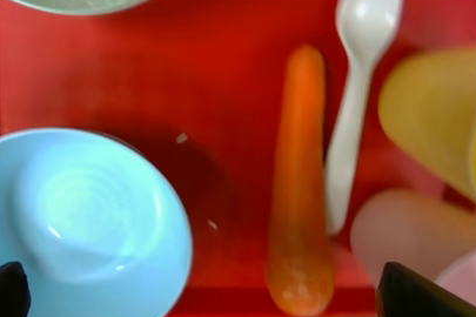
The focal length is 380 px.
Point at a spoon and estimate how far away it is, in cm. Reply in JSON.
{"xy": [371, 1], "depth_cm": 19.5}
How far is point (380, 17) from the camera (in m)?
0.197
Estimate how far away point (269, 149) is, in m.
0.223
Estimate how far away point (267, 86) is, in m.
0.212
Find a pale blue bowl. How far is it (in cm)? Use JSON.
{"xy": [55, 201], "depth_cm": 21.6}
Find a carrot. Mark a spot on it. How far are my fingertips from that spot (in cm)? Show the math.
Where the fingertips would meet: at (202, 282), depth ≈ 9.5 cm
Carrot: at (301, 275), depth ≈ 20.5 cm
Ahead = object depth − fingertip depth = 20.5 − 9.5 = 11.0 cm
Right of the fingertips ≈ 5.2 cm
Down from the fingertips ≈ 3.5 cm
Distance = √(ahead² + right² + down²) = √(11.0² + 5.2² + 3.5²) = 12.7 cm
